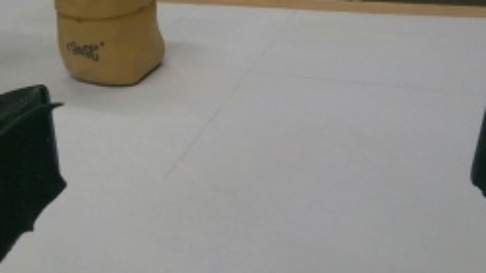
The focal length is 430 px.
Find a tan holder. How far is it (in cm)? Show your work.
Position in the image: (108, 28)
Endpoints: (57, 26), (157, 26)
Apparent size = 157 − 57 = 100 px
True size ≈ 7.6 cm
Depth = focal length × true size ÷ apparent size = 430 × 7.6 ÷ 100 = 32.7 cm
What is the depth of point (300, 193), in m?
0.219
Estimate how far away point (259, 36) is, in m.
0.406
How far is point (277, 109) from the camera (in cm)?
29.2
